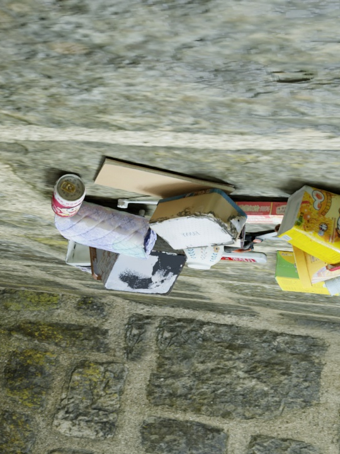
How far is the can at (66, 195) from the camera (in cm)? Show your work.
Edges: (68, 173), (68, 217)
True size ≈ 7.9 cm
Apparent size = 217 − 173 = 44 px
Focal length ≈ 580 px
Depth = focal length × true size ÷ apparent size = 580 × 7.9 ÷ 44 = 104.1 cm
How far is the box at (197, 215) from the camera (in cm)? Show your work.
Edges: (149, 225), (246, 215)
True size ≈ 16.7 cm
Apparent size = √((246 − 149)² + (225 − 215)²) = 98 px
Depth = focal length × true size ÷ apparent size = 580 × 16.7 ÷ 98 = 98.8 cm
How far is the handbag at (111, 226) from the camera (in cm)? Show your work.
Edges: (54, 216), (154, 243)
True size ≈ 21.0 cm
Apparent size = √((154 − 54)² + (243 − 216)²) = 104 px
Depth = focal length × true size ÷ apparent size = 580 × 21.0 ÷ 104 = 117.1 cm
